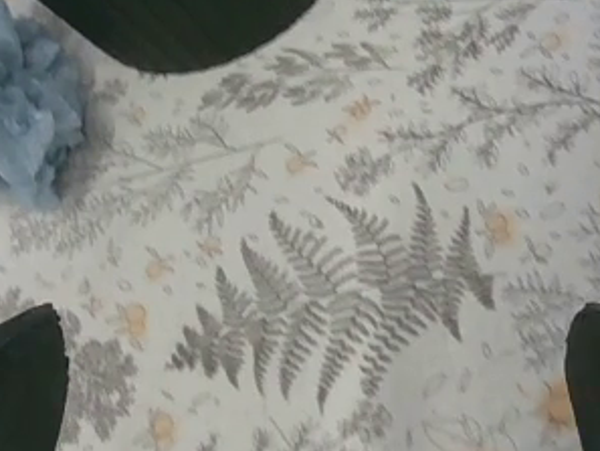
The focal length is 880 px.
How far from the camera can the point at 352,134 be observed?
0.427m

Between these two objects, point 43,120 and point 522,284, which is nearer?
point 522,284

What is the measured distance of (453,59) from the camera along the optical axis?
16.62 inches

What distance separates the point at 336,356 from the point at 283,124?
0.416 ft

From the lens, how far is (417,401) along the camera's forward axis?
0.364 metres

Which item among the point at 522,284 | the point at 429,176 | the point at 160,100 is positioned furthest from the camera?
the point at 160,100

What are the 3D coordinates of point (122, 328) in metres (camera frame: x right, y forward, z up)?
(-0.088, 0.435, -0.051)

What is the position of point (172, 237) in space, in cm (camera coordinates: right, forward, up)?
(-6.4, 44.4, -0.6)

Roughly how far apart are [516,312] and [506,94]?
0.106m

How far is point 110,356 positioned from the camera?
431 mm

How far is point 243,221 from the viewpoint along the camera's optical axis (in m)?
0.432

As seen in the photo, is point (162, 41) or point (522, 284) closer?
point (522, 284)

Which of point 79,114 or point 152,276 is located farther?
point 79,114

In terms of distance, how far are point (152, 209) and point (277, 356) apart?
0.368ft

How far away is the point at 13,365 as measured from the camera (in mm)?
124

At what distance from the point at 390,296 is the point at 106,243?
160mm

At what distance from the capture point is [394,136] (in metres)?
0.418

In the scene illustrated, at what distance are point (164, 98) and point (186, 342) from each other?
0.143 m

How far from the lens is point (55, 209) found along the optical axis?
48.1 centimetres

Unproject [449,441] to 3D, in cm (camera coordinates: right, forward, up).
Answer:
(6.1, 35.3, -8.8)

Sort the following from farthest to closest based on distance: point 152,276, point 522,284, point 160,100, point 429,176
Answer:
1. point 160,100
2. point 152,276
3. point 429,176
4. point 522,284

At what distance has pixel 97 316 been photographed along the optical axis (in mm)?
444

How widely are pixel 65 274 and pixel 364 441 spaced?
0.190 metres
